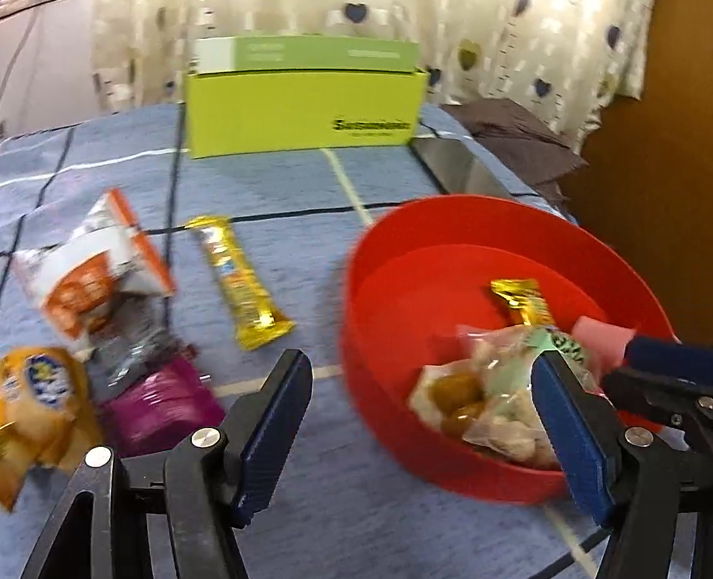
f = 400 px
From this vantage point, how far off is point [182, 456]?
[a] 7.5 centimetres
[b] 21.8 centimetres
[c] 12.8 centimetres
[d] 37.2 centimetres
[a]
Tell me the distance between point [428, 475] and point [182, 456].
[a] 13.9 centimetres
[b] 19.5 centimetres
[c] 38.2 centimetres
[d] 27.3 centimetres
[a]
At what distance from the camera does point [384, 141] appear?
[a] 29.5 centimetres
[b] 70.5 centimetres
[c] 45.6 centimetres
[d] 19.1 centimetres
[c]
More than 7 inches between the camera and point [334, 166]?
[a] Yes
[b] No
[a]
